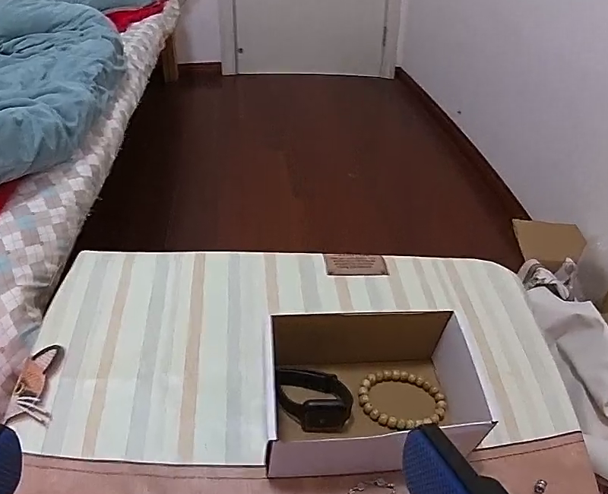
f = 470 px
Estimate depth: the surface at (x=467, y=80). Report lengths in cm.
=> about 173.0 cm
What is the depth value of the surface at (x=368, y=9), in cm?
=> about 224.1 cm
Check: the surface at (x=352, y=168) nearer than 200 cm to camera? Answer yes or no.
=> yes
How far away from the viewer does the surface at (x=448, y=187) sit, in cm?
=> about 163.1 cm
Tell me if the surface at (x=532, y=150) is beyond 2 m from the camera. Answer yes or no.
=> no
